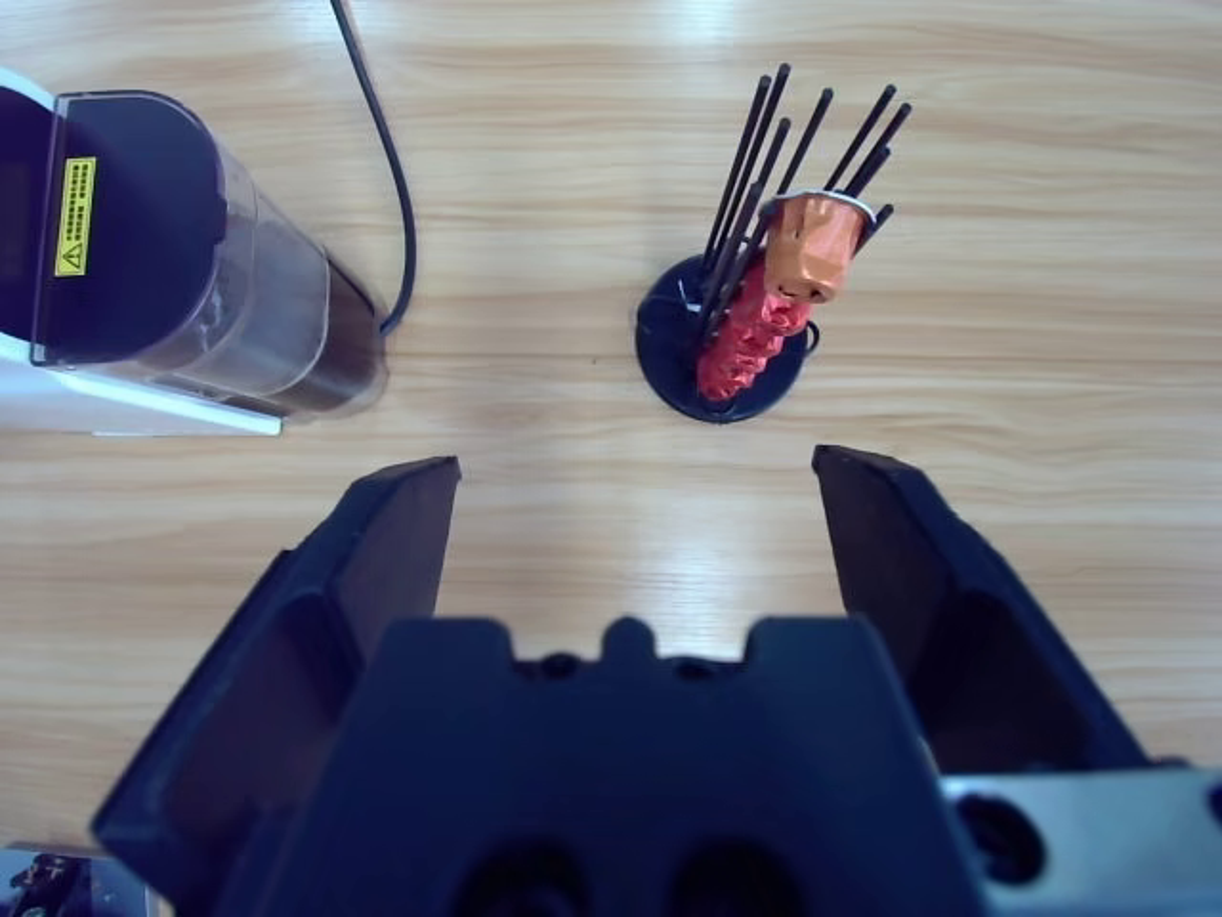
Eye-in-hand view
Q: What's the grasp width for the orange-brown capsule, in cm?
A: 2.6
Q: Estimate the camera's range to the orange-brown capsule. (in cm)
A: 17.1
